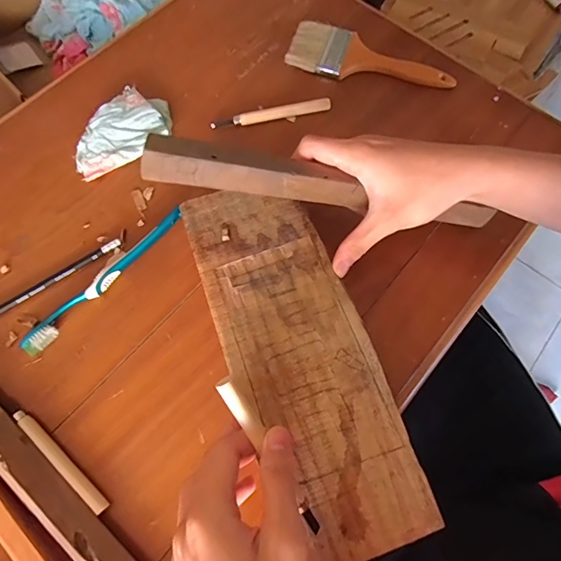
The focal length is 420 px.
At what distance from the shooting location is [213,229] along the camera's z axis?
0.366 metres

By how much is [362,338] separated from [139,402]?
196 mm

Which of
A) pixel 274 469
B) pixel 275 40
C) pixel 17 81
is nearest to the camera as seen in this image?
pixel 274 469

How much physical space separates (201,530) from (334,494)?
0.115 metres

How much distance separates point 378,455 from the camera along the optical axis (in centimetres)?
30.6

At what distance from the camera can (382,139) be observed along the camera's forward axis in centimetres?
33.3

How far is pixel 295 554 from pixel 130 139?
0.394 m

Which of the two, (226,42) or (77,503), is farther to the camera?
(226,42)

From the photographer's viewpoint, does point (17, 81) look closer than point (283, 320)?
No

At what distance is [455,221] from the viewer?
397 millimetres

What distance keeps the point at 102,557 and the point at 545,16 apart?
1202 millimetres

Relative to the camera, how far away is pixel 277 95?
463 millimetres

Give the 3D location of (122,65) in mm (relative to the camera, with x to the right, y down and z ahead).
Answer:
(-180, -245, 474)

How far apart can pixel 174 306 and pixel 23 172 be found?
22.0 cm

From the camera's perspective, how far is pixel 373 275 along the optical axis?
0.400 meters

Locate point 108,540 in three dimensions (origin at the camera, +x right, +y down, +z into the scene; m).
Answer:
(-0.127, 0.192, 0.308)

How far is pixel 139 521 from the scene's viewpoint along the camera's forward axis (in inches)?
12.78

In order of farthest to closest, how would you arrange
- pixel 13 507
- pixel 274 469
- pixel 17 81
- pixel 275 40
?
pixel 17 81
pixel 275 40
pixel 13 507
pixel 274 469

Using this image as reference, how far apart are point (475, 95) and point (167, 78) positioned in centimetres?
35.2

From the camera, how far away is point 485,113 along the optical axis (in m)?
0.467

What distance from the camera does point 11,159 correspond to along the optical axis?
432 mm

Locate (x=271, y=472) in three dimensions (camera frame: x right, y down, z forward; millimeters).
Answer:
(-5, 111, 240)

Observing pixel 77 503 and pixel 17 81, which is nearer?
pixel 77 503
